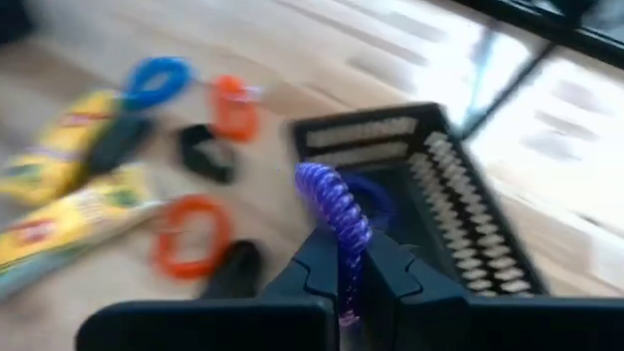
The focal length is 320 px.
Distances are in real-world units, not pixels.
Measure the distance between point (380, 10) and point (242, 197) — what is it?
10.86 inches

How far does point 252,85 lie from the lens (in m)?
0.290

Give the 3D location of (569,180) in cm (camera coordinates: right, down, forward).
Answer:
(22.4, 0.5, 27.4)

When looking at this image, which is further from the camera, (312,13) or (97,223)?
(312,13)

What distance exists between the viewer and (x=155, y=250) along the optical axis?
210mm

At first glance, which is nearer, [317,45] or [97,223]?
[97,223]

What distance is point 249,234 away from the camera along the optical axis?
22.2cm

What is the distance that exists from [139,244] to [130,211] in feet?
0.078

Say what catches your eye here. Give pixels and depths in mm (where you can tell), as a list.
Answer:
- purple coil band (336, 210)
- yellow packets (72, 210): 196 mm
- orange bands (190, 237)
- black basket (445, 194): 226 mm

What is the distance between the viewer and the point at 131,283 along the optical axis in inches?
7.83

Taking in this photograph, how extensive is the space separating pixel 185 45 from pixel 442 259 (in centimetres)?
28.9

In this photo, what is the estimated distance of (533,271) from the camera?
0.567 feet

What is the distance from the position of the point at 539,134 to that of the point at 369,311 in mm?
307

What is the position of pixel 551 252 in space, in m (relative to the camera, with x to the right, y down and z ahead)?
(0.181, 0.058, 0.239)

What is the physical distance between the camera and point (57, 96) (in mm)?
262

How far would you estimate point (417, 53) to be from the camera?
0.337 metres

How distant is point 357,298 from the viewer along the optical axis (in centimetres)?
8.5

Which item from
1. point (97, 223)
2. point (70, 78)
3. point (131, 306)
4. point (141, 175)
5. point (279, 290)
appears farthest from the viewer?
point (70, 78)
